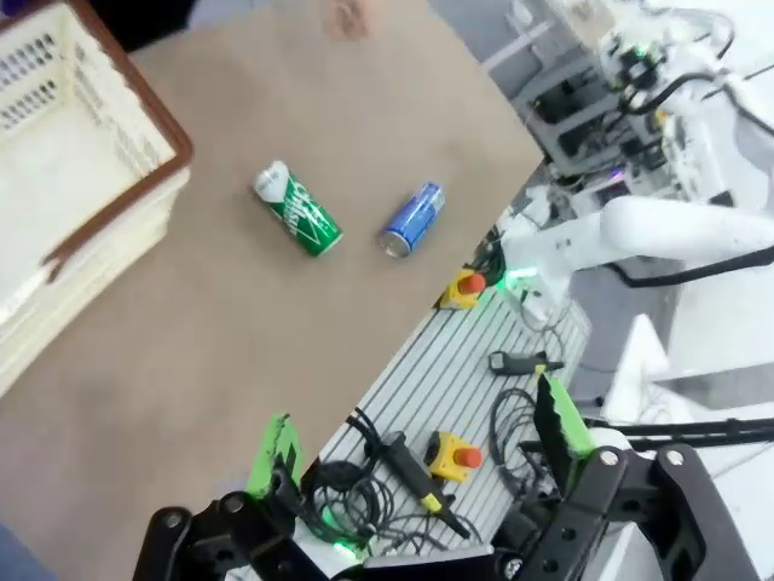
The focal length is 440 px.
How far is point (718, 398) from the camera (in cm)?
82.5
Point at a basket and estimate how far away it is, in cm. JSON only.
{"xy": [94, 156], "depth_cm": 43.7}
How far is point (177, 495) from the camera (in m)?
0.433
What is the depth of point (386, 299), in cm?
64.8
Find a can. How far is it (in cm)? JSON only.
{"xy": [310, 224], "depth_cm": 54.8}
